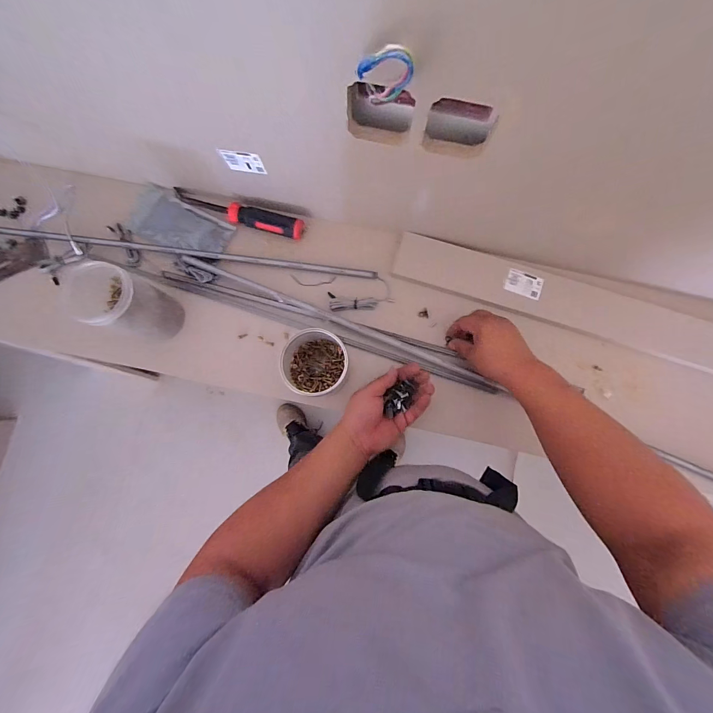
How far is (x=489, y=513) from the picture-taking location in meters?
0.357

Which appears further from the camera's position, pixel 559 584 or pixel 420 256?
pixel 420 256

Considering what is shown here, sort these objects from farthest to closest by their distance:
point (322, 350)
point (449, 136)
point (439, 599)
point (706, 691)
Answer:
point (322, 350), point (449, 136), point (439, 599), point (706, 691)

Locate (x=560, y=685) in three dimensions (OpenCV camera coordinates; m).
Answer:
(0.118, 0.191, 0.190)

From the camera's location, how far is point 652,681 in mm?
185

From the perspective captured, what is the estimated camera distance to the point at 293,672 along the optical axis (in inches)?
8.31

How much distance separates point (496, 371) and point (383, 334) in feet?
0.617

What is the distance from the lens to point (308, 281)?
57.9 cm

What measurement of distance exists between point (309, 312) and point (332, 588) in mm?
404

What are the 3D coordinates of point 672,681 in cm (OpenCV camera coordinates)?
(17.9, 18.4, 18.6)

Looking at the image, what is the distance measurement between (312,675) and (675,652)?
0.231m

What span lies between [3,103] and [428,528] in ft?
2.818

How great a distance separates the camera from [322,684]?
0.202m

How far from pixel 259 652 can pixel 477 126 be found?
0.535 m

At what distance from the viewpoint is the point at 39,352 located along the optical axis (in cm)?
77.8

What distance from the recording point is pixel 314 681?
0.671 feet

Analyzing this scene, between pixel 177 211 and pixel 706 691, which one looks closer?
pixel 706 691

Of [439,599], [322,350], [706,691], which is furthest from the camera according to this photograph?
[322,350]

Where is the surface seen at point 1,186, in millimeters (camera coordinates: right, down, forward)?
(-800, -382, 740)

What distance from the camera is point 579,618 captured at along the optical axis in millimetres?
227

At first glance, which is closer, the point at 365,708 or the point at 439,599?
the point at 365,708

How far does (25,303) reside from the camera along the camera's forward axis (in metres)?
0.681

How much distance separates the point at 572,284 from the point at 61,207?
1008 mm
